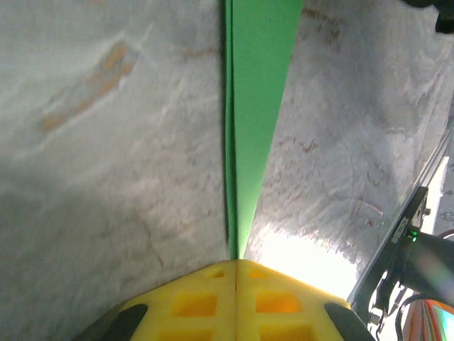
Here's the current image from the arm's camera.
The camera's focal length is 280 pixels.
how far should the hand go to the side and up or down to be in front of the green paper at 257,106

1 cm to the right / 5 cm up

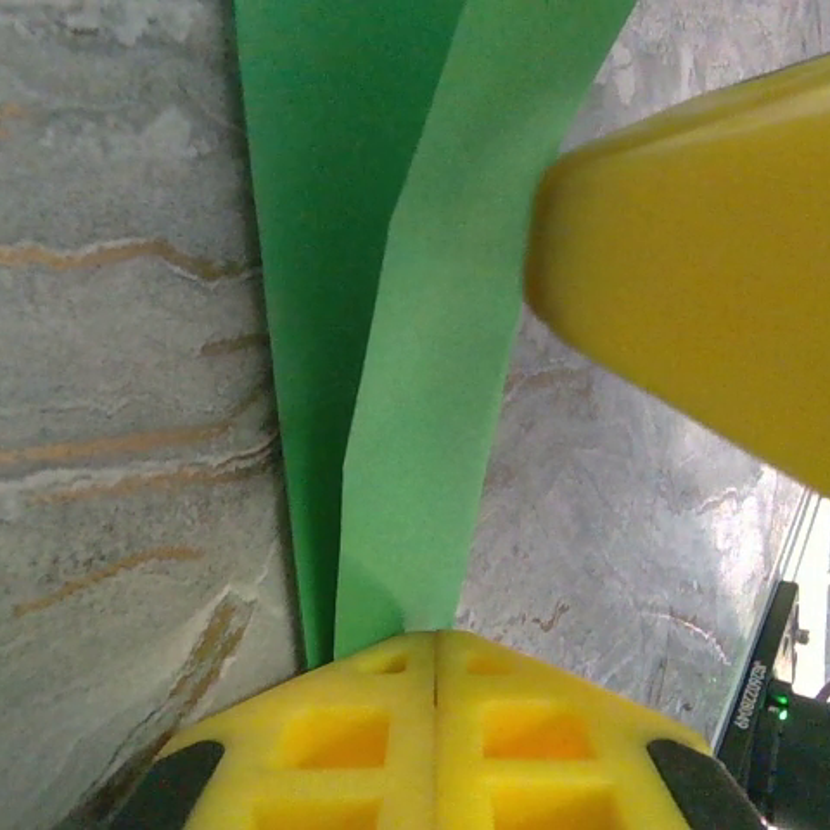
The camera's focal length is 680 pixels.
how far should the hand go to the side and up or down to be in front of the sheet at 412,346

0 cm to the left / 4 cm up

